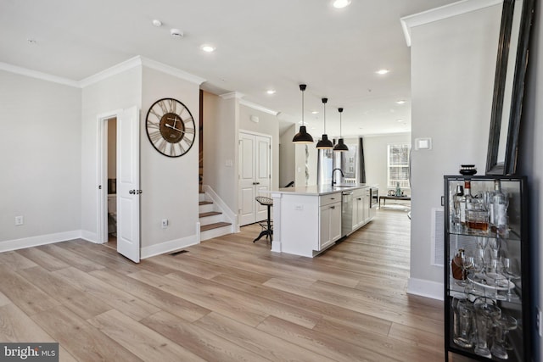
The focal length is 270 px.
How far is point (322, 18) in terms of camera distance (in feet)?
8.70

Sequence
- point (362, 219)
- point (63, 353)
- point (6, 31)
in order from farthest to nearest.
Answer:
point (362, 219) → point (6, 31) → point (63, 353)

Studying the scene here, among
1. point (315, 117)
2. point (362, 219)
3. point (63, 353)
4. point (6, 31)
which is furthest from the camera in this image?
point (315, 117)

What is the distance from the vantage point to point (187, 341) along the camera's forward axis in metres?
1.88

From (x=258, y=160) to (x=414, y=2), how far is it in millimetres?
4375

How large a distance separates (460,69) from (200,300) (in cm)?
309

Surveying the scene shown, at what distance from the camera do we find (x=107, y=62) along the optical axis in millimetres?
3736

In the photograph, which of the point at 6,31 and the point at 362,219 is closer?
the point at 6,31

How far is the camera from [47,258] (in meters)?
3.62

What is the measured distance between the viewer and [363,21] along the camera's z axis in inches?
107

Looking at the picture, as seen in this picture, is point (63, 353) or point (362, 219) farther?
point (362, 219)

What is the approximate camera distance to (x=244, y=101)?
5746 mm

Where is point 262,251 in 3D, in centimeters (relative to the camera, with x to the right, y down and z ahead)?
(-13, 105, 405)

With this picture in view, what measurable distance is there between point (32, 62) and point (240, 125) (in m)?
3.34

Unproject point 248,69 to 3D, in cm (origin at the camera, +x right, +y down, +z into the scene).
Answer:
(-34, -164, 400)

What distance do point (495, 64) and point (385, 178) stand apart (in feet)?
28.7

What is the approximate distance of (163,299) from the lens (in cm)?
249

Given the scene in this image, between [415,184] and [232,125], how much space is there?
3.60m

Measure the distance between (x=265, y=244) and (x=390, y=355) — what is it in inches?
112

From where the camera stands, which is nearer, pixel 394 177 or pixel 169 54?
pixel 169 54

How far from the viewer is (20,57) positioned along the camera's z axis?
141 inches

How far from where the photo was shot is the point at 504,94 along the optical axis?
1.99 meters

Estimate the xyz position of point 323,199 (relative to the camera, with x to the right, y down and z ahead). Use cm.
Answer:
(72, 26, 377)
